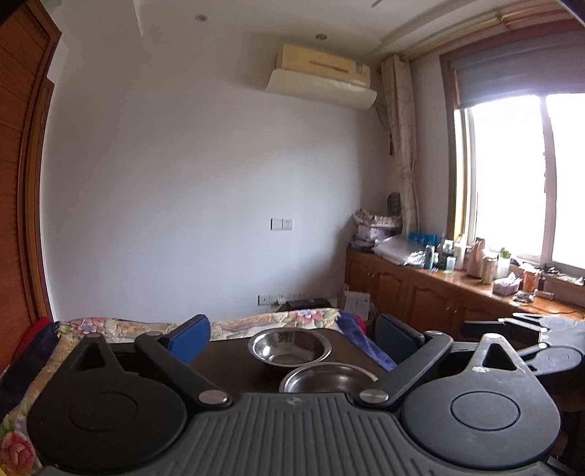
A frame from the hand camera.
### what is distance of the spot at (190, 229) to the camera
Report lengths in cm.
169.0 cm

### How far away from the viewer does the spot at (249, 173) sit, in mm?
1765 mm

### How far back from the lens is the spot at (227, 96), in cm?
160.9 cm

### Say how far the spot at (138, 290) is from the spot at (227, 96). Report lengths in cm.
145.2 cm

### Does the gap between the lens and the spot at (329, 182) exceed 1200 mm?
yes

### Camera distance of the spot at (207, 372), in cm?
36.2 cm

